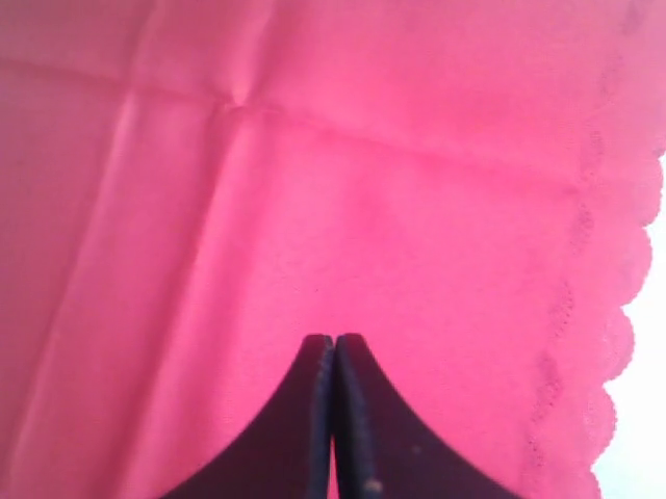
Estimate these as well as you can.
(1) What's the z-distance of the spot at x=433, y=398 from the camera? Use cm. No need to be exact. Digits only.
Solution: 24
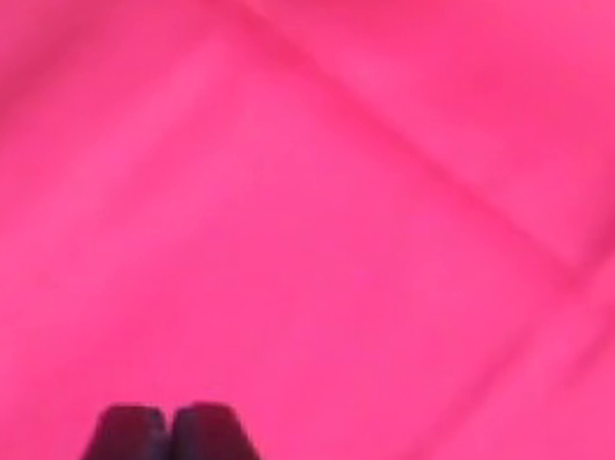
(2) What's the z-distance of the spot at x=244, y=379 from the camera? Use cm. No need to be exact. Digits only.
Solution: 34
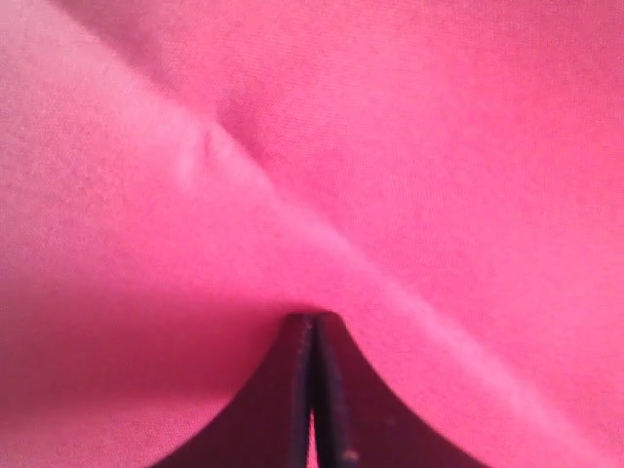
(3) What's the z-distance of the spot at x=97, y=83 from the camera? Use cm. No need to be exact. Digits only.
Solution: 10
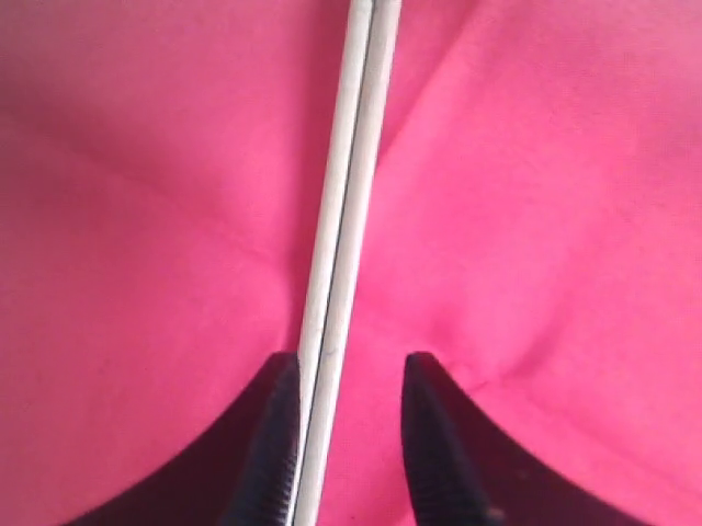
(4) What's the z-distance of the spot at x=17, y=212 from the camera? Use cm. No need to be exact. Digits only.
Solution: 16
